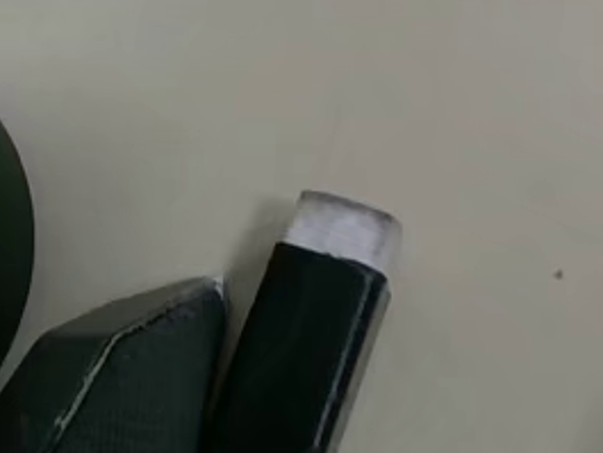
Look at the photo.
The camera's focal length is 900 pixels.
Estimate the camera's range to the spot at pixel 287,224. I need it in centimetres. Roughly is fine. Estimated at 11 centimetres.
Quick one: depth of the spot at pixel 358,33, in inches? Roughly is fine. Depth: 5 inches.
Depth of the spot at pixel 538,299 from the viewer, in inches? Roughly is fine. 4 inches or so.
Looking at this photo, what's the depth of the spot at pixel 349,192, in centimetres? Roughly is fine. 11 centimetres.
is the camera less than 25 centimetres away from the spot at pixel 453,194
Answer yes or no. Yes
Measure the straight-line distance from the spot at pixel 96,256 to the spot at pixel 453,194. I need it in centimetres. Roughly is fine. Just about 4 centimetres.
